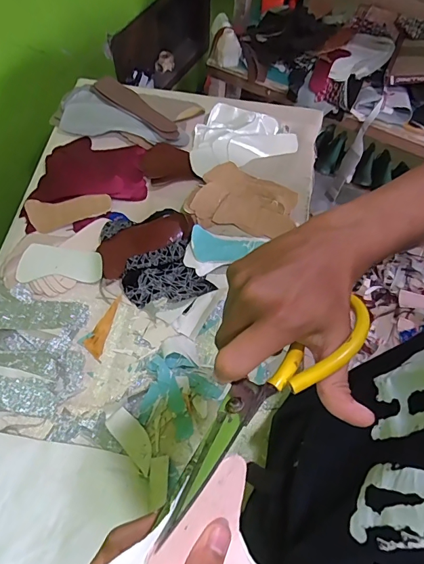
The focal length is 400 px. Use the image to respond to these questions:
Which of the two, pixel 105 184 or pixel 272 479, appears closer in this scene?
pixel 272 479

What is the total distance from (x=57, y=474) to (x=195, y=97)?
0.843m

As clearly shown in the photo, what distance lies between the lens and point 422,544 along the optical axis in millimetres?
225

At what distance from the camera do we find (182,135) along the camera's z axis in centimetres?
92.2

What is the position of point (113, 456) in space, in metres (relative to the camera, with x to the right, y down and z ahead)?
(-0.154, 0.273, 0.622)

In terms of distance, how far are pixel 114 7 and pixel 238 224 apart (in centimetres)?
94.1

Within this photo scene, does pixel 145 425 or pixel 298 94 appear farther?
pixel 298 94

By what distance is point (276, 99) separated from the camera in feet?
4.097

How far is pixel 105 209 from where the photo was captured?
0.824m

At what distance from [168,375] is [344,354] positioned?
45.4 cm

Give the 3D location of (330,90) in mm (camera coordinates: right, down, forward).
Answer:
(341, -553, 1150)

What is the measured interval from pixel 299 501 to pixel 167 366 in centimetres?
34.9

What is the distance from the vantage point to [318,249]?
11.25 inches

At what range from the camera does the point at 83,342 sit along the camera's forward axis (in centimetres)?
70.6

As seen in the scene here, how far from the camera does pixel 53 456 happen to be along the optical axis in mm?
613

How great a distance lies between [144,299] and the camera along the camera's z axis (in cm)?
74.5

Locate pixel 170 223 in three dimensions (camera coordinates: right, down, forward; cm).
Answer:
(-8.3, -11.7, 79.6)

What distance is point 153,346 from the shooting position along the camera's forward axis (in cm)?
70.8

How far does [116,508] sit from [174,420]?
14.8cm

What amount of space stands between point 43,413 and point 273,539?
42.5 cm

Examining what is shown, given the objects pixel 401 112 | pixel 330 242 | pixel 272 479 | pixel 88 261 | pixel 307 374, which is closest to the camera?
pixel 307 374

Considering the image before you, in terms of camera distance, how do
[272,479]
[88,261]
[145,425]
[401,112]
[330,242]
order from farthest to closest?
[401,112] > [88,261] > [145,425] > [272,479] > [330,242]

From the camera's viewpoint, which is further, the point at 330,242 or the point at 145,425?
the point at 145,425
